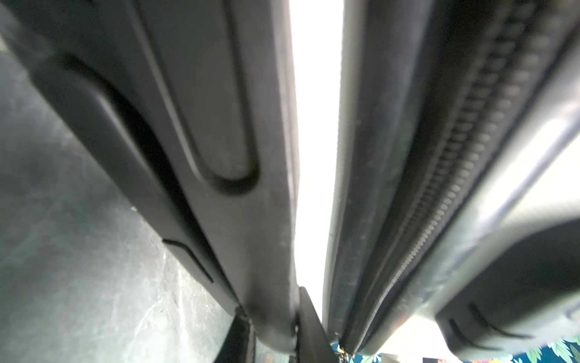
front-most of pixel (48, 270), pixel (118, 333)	pixel (48, 270)
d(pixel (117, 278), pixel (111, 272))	0.5 cm
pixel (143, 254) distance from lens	10.8 cm
